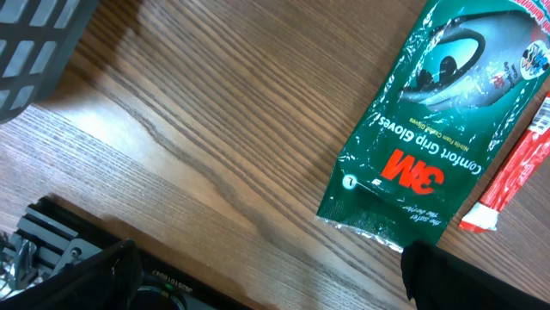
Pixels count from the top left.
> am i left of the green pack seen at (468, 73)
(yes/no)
Yes.
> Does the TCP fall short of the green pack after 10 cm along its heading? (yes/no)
Yes.
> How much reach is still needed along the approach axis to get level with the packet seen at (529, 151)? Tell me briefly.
It's 17.3 cm.
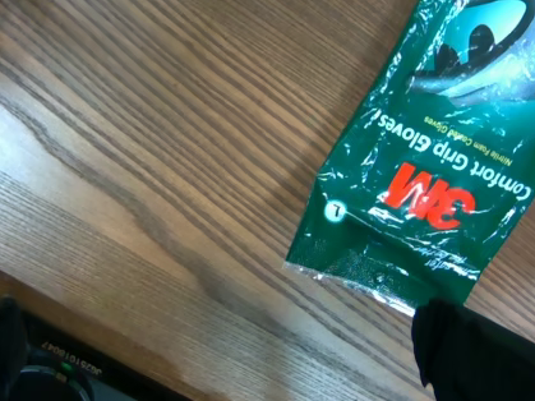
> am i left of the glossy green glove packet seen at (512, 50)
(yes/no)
Yes.
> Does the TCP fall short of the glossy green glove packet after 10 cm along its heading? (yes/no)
Yes.
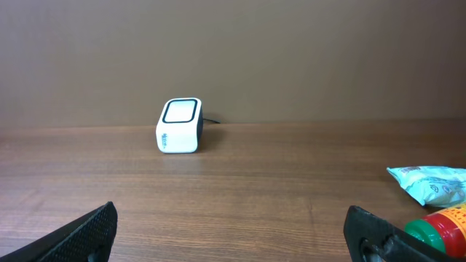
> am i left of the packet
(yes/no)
Yes.
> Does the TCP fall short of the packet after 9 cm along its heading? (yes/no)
Yes.
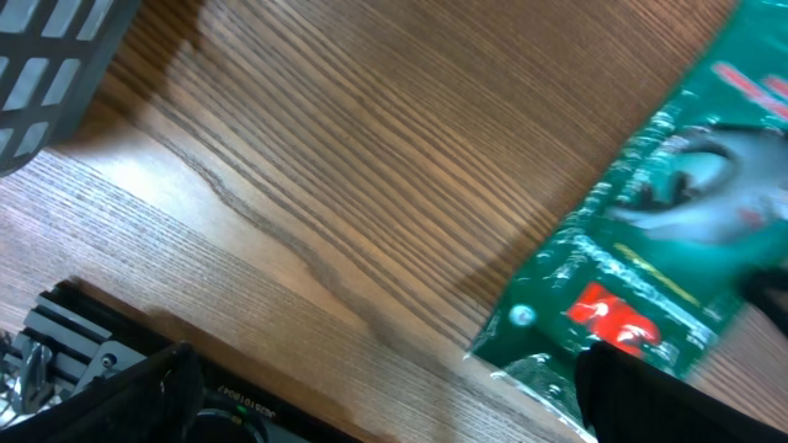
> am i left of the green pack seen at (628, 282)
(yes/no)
Yes.
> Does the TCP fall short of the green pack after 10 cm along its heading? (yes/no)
Yes.
